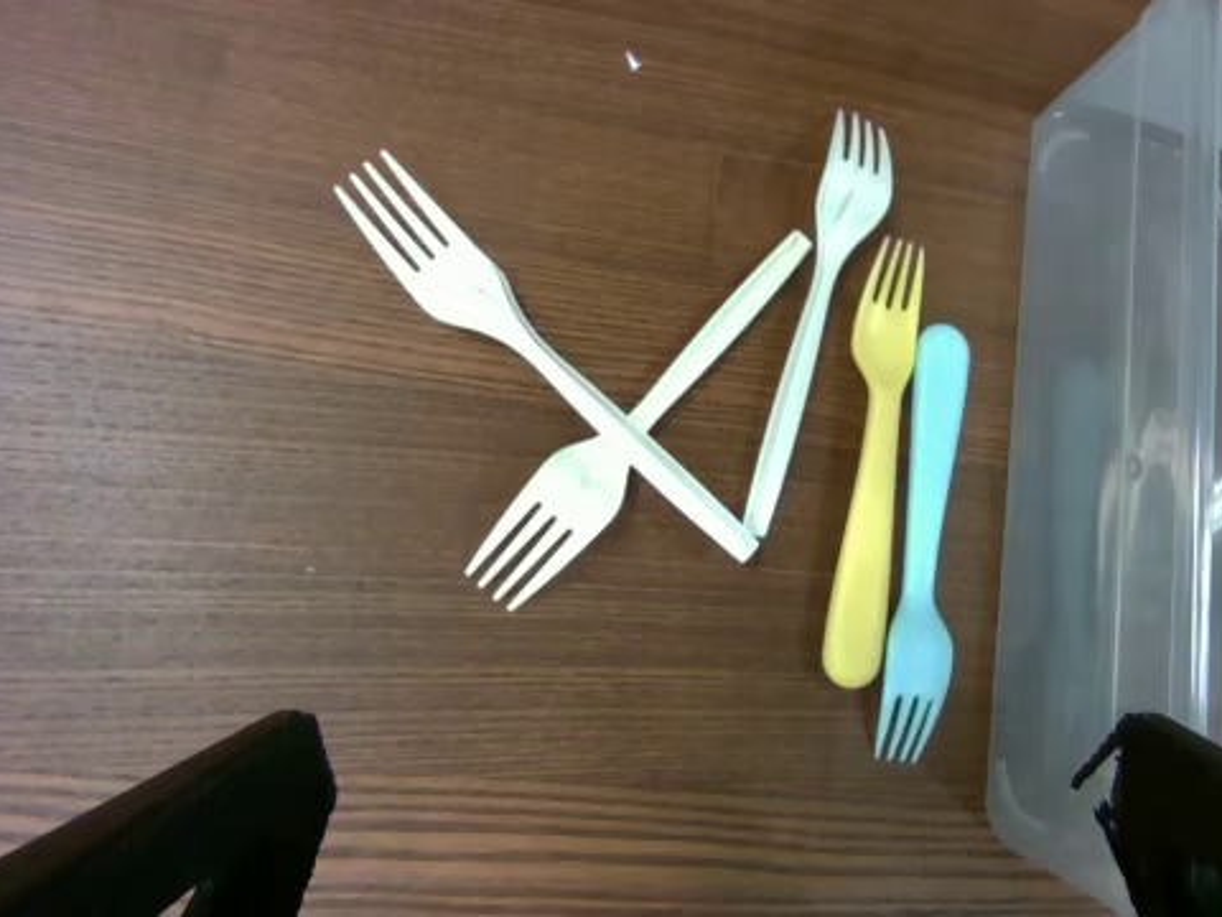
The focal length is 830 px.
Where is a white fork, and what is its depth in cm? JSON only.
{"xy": [566, 505], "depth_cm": 25.2}
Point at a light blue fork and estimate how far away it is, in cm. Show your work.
Location: (917, 638)
Edges: (907, 760), (953, 329)
Apparent size = √((953 - 907)² + (760 - 329)²) = 433 px
Actual size ≈ 15.6 cm
Depth = focal length · actual size / apparent size = 830 · 15.6 / 433 = 29.9 cm
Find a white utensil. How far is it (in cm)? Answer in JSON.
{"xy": [856, 187], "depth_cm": 29.9}
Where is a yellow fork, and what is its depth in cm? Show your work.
Location: (889, 306)
Edges: (848, 687), (895, 241)
Apparent size = √((895 - 848)² + (687 - 241)²) = 448 px
Actual size ≈ 16.5 cm
Depth = focal length · actual size / apparent size = 830 · 16.5 / 448 = 30.6 cm
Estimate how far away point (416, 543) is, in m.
0.251
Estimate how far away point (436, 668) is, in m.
0.248
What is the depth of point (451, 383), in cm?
26.1
